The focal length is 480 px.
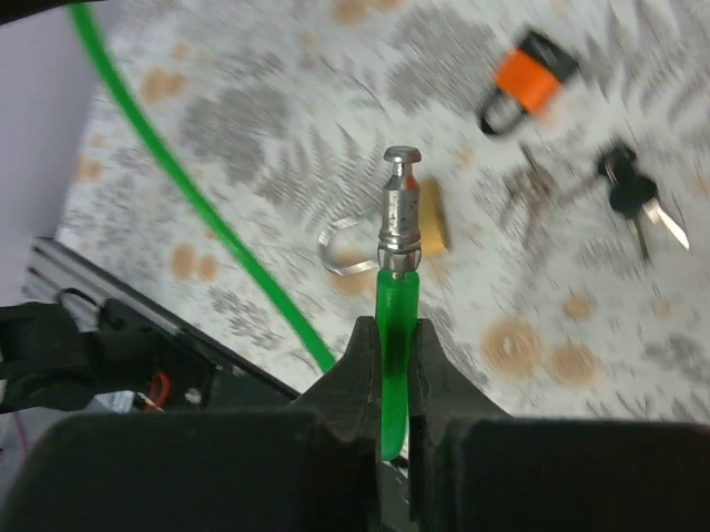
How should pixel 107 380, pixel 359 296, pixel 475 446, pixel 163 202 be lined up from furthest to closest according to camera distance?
pixel 163 202, pixel 107 380, pixel 359 296, pixel 475 446

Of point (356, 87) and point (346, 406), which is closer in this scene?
point (346, 406)

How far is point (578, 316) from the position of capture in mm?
298

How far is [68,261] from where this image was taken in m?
0.652

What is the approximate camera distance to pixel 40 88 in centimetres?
65.5

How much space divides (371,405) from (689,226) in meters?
0.273

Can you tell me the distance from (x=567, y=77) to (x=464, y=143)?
84mm

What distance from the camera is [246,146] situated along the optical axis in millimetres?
485

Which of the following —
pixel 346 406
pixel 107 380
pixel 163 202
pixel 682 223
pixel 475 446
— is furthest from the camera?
pixel 163 202

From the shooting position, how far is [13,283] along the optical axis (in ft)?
2.311

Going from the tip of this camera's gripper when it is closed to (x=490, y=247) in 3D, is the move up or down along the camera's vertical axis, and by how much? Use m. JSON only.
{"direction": "up", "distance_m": 0.033}

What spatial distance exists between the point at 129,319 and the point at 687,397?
53.2 cm

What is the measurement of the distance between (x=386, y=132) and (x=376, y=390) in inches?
13.06

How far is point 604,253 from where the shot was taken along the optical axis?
29.2cm

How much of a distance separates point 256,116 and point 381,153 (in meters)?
0.154

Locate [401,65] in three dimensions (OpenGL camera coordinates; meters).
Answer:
(0.038, 0.164, -0.392)

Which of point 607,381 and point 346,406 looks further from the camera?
point 607,381

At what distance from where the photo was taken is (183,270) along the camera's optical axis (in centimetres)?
52.1

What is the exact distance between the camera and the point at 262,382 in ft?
1.456

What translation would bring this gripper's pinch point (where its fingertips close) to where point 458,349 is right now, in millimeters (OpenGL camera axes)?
(62, -41, -193)

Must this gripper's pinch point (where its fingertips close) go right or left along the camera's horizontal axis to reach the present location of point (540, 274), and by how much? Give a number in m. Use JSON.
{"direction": "right", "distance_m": 0.112}

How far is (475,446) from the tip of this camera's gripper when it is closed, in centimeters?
11.6

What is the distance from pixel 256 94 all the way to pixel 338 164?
0.132 metres

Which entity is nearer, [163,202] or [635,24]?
[635,24]

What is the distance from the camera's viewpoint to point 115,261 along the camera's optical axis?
23.34 inches

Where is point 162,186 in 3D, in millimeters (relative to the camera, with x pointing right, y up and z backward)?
(-212, 88, -555)

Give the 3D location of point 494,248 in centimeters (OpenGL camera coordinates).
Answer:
(9.9, 1.2, -33.4)
